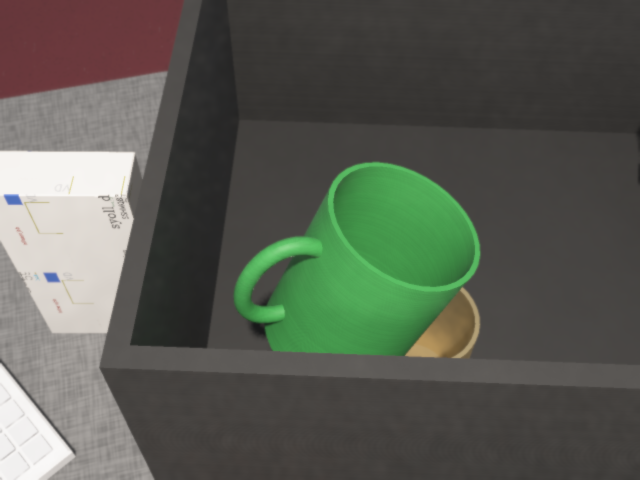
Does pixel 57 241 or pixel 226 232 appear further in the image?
pixel 226 232

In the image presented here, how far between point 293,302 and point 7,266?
13.68 inches

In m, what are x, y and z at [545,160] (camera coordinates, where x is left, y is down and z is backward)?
(-0.221, -0.078, -0.741)

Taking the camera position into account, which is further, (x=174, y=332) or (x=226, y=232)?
(x=226, y=232)

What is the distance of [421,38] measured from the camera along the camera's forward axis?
679mm

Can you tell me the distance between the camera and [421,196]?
44.9 centimetres

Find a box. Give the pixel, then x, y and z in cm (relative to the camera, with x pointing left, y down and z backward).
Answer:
(69,230), at (16.9, -0.6, -51.2)

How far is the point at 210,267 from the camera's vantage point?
61.7 cm

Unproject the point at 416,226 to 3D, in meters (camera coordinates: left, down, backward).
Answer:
(-0.059, -0.008, -0.462)

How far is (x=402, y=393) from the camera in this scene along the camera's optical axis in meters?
0.376

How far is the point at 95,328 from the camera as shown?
2.032 ft

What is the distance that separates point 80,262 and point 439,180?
347mm

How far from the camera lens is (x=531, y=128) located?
0.764 metres

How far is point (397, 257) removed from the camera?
1.583ft

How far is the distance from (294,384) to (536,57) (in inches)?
17.69

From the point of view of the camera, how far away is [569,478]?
46.5cm

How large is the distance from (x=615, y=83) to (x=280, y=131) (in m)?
0.323

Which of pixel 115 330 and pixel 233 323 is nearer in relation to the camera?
pixel 115 330
